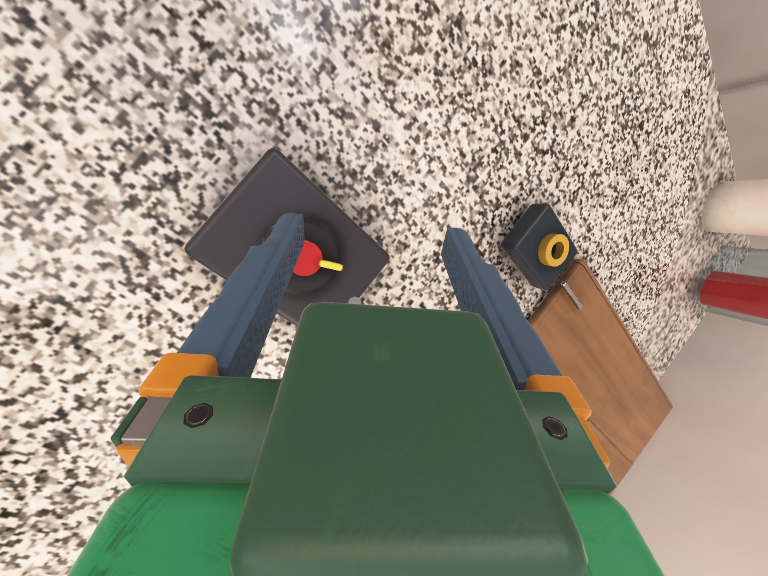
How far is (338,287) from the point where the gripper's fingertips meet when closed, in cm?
10.6

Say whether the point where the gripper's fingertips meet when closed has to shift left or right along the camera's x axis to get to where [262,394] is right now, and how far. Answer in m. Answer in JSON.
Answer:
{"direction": "left", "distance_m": 0.019}

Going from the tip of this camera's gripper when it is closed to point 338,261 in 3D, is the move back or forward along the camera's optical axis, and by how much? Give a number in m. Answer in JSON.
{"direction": "forward", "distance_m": 0.077}

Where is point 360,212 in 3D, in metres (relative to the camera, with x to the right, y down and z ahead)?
(-0.022, -0.071, 0.291)

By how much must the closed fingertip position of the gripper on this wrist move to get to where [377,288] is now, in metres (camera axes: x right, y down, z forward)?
(-0.002, 0.029, 0.151)

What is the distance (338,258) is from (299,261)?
1.24 inches

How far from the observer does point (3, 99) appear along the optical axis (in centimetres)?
18.7

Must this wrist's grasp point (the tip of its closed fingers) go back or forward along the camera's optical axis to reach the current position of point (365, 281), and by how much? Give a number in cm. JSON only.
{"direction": "forward", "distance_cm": 10.4}

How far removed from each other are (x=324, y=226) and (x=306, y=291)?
0.052 metres

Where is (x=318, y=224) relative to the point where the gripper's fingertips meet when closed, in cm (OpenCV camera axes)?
(-4.4, -1.9, 6.4)

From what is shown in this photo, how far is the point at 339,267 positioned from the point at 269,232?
56 mm

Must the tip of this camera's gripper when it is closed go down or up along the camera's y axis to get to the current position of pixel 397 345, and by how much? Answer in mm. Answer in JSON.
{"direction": "down", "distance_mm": 37}

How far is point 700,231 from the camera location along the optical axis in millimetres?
534

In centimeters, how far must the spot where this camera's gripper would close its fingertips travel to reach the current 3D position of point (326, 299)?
11.1

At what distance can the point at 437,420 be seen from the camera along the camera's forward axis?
35 millimetres

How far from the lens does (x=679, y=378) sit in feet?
2.268

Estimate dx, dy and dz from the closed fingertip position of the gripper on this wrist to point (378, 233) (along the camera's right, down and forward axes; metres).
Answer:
(-0.001, -0.025, 0.137)

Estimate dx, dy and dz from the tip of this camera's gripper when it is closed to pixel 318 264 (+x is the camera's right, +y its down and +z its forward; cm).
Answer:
(-4.5, 1.1, 6.5)

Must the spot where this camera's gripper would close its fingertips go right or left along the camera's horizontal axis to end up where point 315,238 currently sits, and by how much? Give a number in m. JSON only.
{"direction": "left", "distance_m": 0.047}

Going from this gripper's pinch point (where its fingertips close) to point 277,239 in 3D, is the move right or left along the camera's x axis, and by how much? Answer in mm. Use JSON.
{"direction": "left", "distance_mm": 41}
